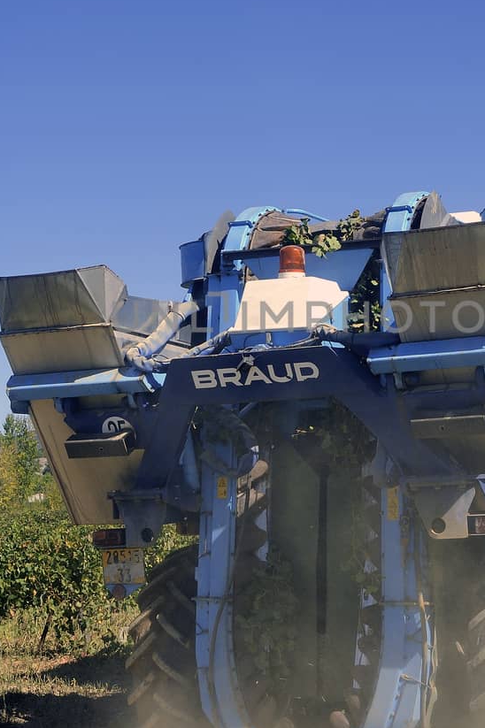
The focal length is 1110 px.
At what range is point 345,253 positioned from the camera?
281 inches

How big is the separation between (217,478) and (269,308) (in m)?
1.09

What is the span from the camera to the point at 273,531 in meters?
6.74

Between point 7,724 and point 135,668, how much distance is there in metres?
2.01

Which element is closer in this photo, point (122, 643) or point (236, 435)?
point (236, 435)

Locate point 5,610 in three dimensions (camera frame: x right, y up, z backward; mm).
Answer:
(-2398, -2505, -11577)

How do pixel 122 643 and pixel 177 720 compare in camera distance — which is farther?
pixel 122 643

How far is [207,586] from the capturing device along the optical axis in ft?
21.5

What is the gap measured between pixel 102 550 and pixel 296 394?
1.77 m

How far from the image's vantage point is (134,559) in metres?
6.88

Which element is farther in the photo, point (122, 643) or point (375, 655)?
point (122, 643)

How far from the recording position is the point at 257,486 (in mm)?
6705

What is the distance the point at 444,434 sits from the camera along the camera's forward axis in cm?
577

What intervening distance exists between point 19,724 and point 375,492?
12.0ft

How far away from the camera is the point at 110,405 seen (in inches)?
273

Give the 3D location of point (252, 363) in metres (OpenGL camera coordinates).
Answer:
(0.06, 0.01, -6.15)

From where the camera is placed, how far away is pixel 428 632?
6.05 meters

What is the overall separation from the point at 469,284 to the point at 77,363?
252 centimetres

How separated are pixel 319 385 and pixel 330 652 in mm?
1650

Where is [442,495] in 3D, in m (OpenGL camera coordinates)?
(1.07, -0.71, -5.94)

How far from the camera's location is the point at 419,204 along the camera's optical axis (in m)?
6.84
